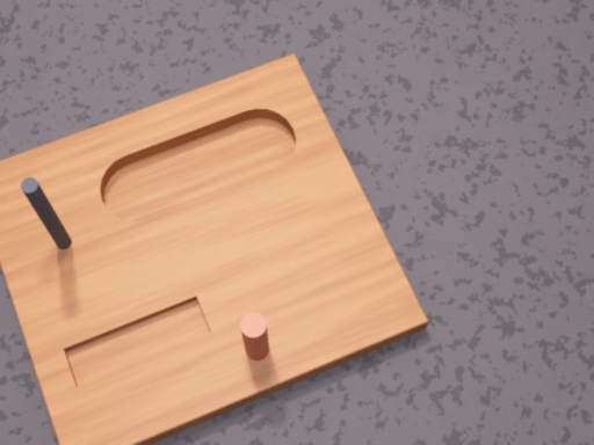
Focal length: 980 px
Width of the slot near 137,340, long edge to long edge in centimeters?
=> 1.7cm
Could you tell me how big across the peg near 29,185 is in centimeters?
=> 0.7cm
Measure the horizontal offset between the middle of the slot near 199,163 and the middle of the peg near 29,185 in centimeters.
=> 6.8cm
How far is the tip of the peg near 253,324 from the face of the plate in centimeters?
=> 3.3cm
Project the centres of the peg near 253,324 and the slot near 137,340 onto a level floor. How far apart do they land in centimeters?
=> 5.0cm
